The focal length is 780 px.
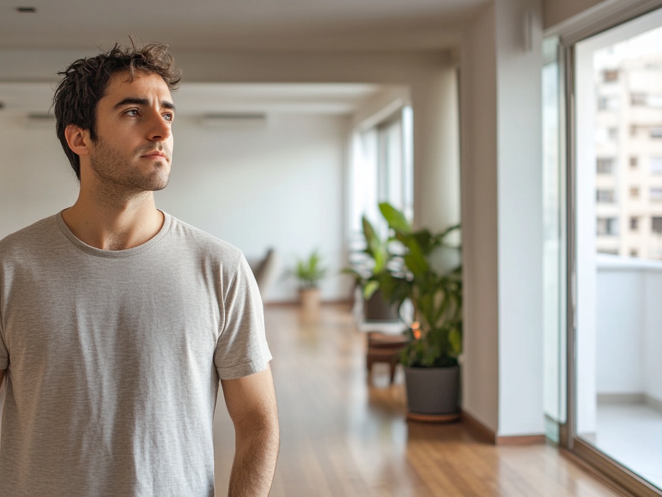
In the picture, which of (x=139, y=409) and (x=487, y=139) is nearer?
(x=139, y=409)

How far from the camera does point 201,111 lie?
35.1ft

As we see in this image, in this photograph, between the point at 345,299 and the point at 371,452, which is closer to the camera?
the point at 371,452

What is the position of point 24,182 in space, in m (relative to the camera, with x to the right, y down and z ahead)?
(-4.39, -0.95, 10.97)

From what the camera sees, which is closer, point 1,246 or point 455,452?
point 1,246

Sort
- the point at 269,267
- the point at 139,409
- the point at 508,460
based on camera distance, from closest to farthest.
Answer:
the point at 139,409 < the point at 508,460 < the point at 269,267

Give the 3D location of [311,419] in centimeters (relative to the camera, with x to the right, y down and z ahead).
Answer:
(-13, 110, 500)

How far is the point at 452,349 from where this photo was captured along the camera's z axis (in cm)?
516

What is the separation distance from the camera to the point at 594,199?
4373mm

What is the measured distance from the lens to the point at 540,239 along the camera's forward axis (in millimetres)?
4355

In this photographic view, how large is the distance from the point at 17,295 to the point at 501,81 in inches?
138

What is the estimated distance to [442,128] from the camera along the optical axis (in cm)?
546

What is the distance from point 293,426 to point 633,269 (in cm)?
234

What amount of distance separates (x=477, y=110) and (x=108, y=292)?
3701 mm

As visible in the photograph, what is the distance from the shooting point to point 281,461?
13.5 ft

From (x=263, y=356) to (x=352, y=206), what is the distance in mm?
9764

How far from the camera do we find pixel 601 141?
523 centimetres

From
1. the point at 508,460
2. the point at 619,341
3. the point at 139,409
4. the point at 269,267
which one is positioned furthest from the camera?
the point at 269,267

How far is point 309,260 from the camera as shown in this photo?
11238 mm

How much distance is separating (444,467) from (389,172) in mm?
6293

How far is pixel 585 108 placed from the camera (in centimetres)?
430

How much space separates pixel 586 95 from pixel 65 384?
374 centimetres

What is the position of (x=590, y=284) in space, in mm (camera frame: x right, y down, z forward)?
(1441, 198, 4360)
